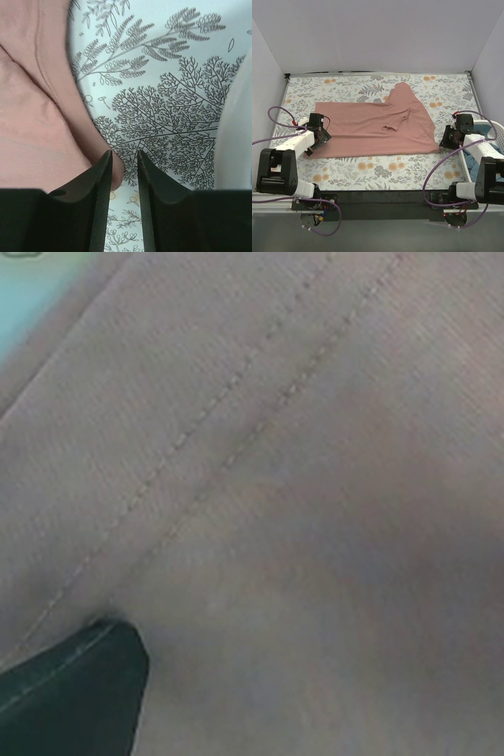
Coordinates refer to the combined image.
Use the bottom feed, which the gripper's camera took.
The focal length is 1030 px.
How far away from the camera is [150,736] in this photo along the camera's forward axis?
0.530 ft

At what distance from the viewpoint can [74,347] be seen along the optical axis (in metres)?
0.144

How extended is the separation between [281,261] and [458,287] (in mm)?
24

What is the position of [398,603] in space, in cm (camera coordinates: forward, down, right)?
(14.9, 1.5, 2.2)

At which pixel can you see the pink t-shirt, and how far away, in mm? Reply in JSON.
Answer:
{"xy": [468, 417], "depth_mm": 139}

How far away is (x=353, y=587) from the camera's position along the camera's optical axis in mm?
149

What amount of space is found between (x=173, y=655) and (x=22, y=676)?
0.035 meters

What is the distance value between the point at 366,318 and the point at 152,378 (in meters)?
0.030

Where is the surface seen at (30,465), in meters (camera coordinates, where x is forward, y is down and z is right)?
(0.150, -0.005, -0.030)

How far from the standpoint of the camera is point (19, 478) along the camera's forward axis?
0.151m

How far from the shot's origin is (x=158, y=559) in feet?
0.500

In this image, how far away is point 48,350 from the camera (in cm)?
14.5

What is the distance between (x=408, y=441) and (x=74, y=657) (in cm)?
5.2

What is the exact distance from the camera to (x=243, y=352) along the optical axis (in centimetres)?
14.1

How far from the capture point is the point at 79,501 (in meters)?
0.151
